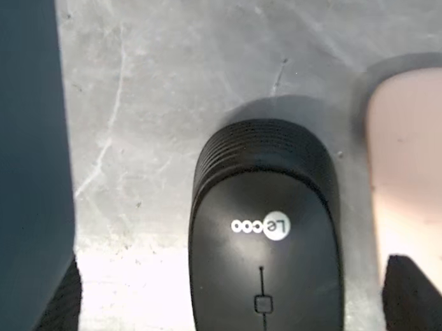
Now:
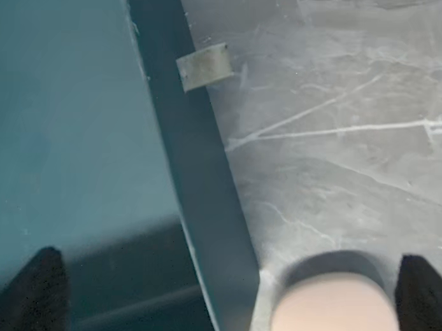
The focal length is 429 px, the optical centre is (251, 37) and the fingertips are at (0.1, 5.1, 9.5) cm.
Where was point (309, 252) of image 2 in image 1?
[411, 50]
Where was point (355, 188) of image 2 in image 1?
out of view
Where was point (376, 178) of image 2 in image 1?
out of view
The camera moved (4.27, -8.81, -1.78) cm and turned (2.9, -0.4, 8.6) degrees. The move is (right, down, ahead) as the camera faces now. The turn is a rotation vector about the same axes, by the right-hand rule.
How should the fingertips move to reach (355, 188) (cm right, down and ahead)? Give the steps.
Same point in image 1: out of view, so can't triangulate
Depth ≈ 19.8 cm
Right of the camera ≈ 4.8 cm
Down from the camera ≈ 6.5 cm
Offset = (right, down, depth) − fingertips = (4.8, 6.5, 19.8) − (0.1, 5.1, 9.5) = (4.7, 1.4, 10.3) cm
Between the fingers? no
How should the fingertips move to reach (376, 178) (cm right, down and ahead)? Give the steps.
Same point in image 1: out of view, so can't triangulate
Depth ≈ 19.7 cm
Right of the camera ≈ 5.7 cm
Down from the camera ≈ 6.1 cm
Offset = (right, down, depth) − fingertips = (5.7, 6.1, 19.7) − (0.1, 5.1, 9.5) = (5.6, 1.0, 10.2) cm
Between the fingers? no
